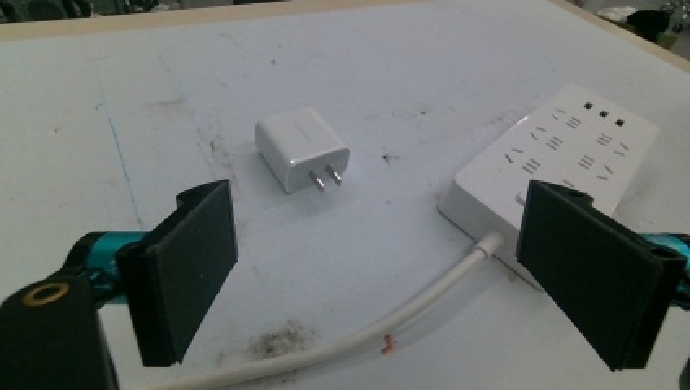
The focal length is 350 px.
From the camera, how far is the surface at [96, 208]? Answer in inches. Its depth is about 8.0 inches.
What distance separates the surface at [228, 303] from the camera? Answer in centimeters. That's 18.0 centimeters.
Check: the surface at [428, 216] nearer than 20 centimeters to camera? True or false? false
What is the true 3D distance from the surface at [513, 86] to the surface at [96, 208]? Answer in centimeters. My estimate is 38.4 centimeters.
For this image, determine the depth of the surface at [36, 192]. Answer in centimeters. Approximately 20.6 centimeters.
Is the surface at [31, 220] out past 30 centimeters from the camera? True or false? false
